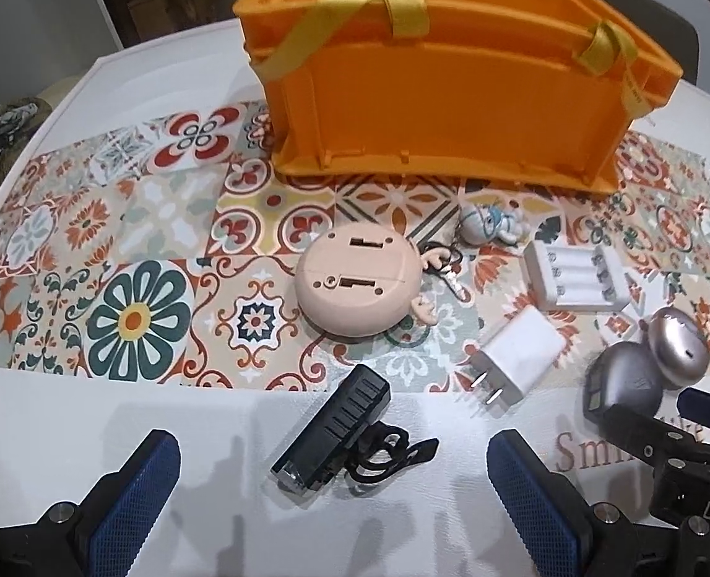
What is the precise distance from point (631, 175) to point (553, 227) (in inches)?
5.91

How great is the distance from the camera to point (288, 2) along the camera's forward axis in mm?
160

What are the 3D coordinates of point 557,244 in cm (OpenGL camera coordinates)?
(15.1, 3.6, -25.6)

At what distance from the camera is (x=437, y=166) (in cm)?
27.1

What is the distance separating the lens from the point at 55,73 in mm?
1052

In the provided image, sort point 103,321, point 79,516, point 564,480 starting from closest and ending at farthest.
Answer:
point 79,516
point 564,480
point 103,321

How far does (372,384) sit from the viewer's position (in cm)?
18.2

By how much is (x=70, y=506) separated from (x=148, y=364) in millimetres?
174

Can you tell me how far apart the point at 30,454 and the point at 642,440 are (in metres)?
0.38

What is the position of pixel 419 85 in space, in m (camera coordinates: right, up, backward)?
(0.042, 0.128, -0.212)

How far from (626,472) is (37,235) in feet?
1.76

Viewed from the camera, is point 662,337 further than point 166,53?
No

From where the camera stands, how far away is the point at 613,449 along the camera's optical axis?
0.18 metres

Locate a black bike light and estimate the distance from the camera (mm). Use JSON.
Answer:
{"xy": [332, 438], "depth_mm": 170}

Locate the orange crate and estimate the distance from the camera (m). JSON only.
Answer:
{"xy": [450, 91], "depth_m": 0.216}

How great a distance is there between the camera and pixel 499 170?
0.885 feet

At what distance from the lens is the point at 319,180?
0.29 meters

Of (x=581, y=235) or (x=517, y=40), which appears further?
(x=581, y=235)

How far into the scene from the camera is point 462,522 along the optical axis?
17.1 cm
